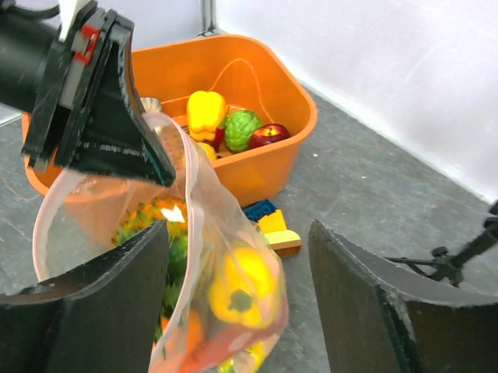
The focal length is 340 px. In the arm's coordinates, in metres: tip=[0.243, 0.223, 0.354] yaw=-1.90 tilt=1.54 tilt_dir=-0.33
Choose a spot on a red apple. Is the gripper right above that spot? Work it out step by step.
Red apple: pixel (271, 132)
Where the gripper would land: (229, 334)
Gap right in the picture ~ 0.060 m
Gap up in the picture ~ 0.307 m
Picture right, in the arm's axes = (cos(yaw), sin(yaw)) = (cos(-1.90), sin(-1.90)) = (-0.323, -0.946)
Picture up, in the arm's axes = (-sin(yaw), cos(yaw)) = (0.946, -0.323)
Move = gap right * picture right + gap up * picture up = 0.060 * (-0.323, -0.946) + 0.307 * (0.946, -0.323) = (0.271, -0.156) m
Goal = tip + move = (0.243, 0.223) + (0.271, -0.156) = (0.514, 0.067) m
Distance to move = sqrt(0.271**2 + (-0.156)**2) = 0.313 m
Lined up (within 0.02 m)? 0.313 >= 0.02, so no
